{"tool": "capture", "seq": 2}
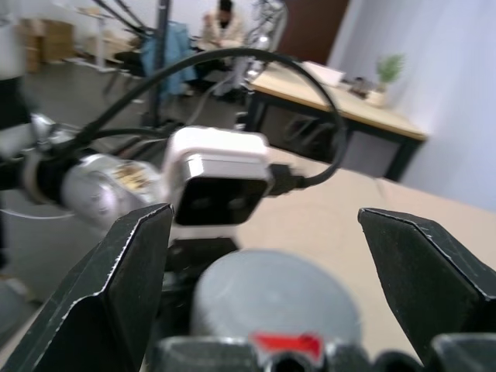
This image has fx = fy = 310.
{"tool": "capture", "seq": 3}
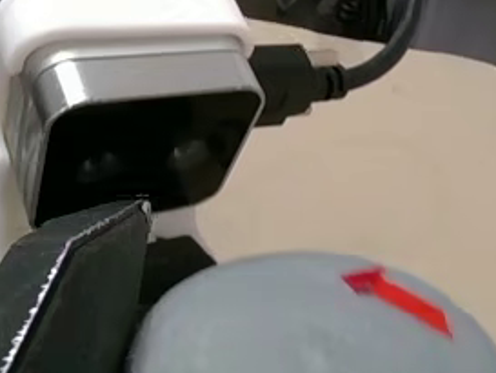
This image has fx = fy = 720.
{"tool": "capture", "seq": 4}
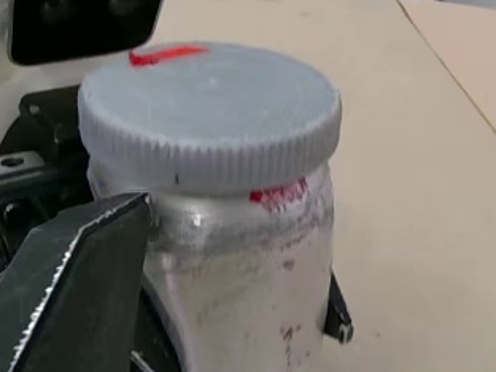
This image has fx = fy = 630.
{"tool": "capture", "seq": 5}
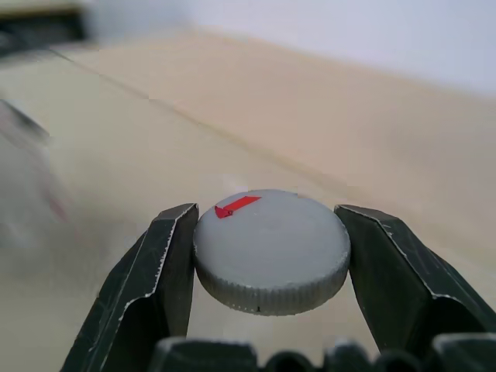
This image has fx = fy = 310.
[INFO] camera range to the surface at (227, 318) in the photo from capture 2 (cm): 8.3
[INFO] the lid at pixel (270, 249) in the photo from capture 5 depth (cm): 8.3
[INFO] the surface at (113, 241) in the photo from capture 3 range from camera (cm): 8.7
